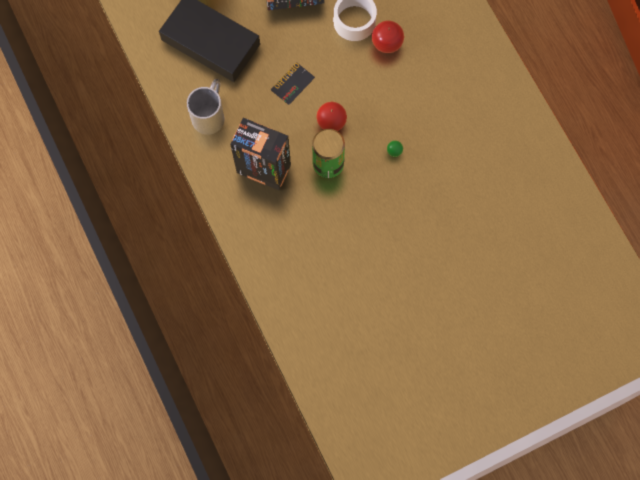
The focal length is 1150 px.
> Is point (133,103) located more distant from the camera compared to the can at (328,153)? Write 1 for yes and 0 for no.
1
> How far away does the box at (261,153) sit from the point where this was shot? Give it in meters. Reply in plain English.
In camera coordinates, the box at (261,153) has a depth of 2.25m.
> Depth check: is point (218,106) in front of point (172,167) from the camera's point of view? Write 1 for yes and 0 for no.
1
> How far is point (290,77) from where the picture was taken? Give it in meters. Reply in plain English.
Point (290,77) is at a depth of 2.48m.
